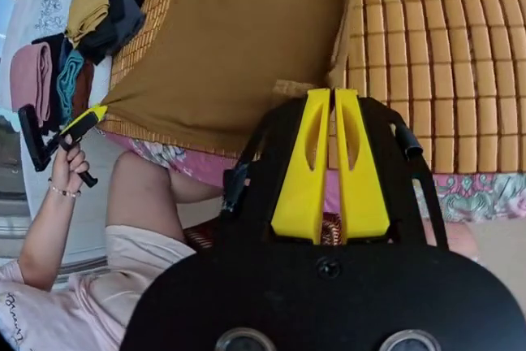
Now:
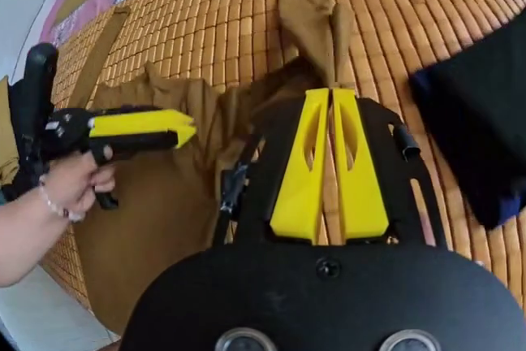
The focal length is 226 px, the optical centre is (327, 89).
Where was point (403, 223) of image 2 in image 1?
on the gripper
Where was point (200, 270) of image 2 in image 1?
on the gripper
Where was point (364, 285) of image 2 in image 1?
on the gripper
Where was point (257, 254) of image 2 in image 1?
on the gripper
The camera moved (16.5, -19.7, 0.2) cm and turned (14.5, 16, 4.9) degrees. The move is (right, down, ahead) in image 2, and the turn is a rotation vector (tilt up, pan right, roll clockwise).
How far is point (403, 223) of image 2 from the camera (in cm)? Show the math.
In image 1: it moves with the camera, so can't triangulate
Depth by eye ~ 5.8 cm
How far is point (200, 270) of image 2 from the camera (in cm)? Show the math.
In image 1: it moves with the camera, so can't triangulate
Depth by eye ~ 4.0 cm
